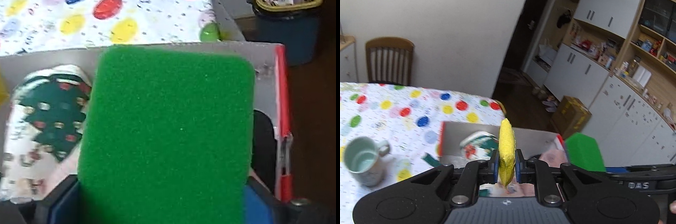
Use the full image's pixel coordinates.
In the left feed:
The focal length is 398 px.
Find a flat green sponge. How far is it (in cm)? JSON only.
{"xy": [166, 181], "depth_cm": 13.1}
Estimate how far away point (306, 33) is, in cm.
128.2
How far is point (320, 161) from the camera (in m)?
1.117
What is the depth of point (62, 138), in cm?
28.8
